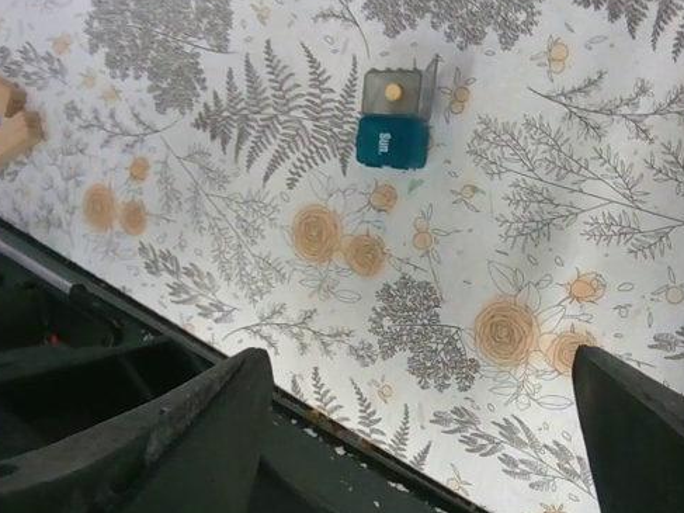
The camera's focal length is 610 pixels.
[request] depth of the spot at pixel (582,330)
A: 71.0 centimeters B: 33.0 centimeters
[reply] B: 33.0 centimeters
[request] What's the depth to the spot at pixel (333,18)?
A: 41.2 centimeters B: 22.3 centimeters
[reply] A: 41.2 centimeters
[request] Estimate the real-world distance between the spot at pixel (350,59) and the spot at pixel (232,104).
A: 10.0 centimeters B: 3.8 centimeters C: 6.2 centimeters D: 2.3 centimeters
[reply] A: 10.0 centimeters
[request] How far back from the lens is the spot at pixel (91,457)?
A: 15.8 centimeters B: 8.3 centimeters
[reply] B: 8.3 centimeters
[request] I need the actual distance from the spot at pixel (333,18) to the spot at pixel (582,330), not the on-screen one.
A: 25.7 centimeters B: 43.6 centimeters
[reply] A: 25.7 centimeters
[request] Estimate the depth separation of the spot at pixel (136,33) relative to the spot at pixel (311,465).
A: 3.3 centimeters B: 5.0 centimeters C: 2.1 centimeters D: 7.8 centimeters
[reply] D: 7.8 centimeters
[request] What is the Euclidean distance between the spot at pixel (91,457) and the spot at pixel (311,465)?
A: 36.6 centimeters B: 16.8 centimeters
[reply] A: 36.6 centimeters
